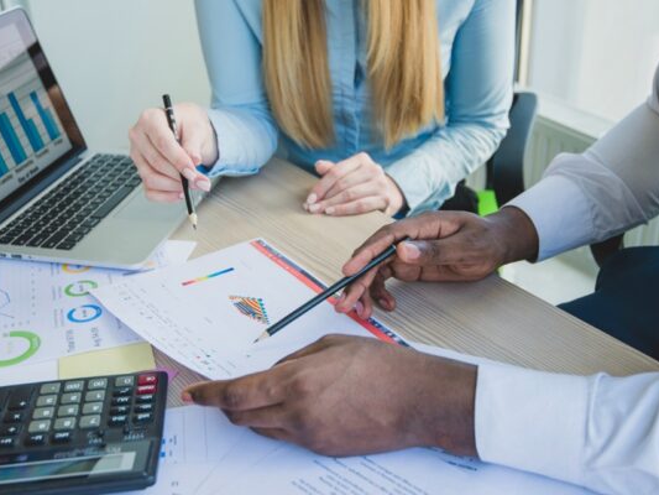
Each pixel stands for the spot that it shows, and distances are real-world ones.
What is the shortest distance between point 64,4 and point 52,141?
571 millimetres

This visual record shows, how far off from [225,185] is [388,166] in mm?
278

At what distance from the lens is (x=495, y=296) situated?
76cm

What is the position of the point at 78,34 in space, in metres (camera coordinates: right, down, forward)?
(-0.52, -0.45, 1.50)

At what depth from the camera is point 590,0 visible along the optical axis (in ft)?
5.99

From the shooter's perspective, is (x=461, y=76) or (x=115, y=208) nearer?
(x=115, y=208)

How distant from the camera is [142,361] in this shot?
0.67 metres

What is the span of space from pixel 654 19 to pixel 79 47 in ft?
4.30

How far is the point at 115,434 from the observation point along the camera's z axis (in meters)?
0.56

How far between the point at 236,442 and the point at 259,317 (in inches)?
6.4

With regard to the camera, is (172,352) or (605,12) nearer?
(172,352)

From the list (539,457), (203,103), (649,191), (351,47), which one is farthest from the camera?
(203,103)

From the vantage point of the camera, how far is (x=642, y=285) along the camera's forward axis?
95 centimetres

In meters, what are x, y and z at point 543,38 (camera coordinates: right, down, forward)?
(0.59, -0.57, 2.00)

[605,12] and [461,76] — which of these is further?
[605,12]

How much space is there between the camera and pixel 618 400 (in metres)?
0.56

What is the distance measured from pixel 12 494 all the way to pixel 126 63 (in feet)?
4.12

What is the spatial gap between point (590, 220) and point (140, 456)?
620mm

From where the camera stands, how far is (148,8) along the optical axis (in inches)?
62.7

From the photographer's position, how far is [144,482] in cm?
53

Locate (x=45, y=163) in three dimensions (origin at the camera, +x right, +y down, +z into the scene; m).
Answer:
(-0.40, -0.12, 1.00)

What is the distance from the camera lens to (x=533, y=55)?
204 cm

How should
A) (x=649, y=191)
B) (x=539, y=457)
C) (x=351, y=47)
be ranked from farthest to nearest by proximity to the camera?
(x=351, y=47), (x=649, y=191), (x=539, y=457)
